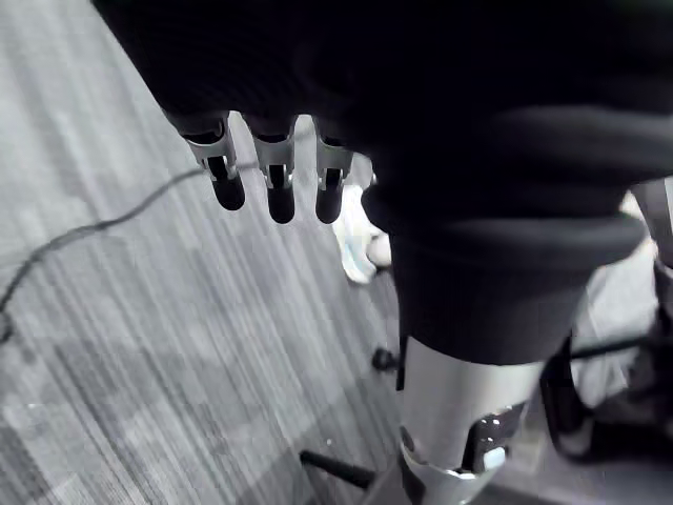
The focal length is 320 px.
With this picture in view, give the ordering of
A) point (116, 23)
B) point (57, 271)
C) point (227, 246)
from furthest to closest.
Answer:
point (227, 246) > point (57, 271) > point (116, 23)

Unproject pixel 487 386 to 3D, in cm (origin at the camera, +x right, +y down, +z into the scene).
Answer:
(3.2, 2.8, 7.2)

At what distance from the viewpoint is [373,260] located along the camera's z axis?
0.93 meters

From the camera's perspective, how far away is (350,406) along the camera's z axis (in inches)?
32.79

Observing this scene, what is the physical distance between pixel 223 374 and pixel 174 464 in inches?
6.38

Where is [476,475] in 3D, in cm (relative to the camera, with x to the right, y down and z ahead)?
(4.2, 6.8, 10.1)

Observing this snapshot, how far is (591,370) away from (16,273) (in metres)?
1.09

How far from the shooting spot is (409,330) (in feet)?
0.26

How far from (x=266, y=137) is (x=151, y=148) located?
0.60 meters

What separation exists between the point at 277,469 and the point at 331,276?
1.494ft

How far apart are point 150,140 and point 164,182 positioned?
0.264ft

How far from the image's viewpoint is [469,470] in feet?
0.33

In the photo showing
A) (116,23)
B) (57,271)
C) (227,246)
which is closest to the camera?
(116,23)

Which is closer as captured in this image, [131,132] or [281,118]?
[281,118]

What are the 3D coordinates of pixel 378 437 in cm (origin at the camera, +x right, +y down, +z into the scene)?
(9.3, 48.2, 88.0)

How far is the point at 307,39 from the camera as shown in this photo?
5.1cm

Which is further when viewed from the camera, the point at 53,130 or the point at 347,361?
the point at 347,361

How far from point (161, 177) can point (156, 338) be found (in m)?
0.30

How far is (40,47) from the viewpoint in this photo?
50.0cm

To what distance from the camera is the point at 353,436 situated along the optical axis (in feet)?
2.72

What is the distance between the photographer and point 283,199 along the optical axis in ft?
0.58

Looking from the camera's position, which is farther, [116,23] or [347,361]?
[347,361]

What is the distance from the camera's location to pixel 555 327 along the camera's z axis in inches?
2.70
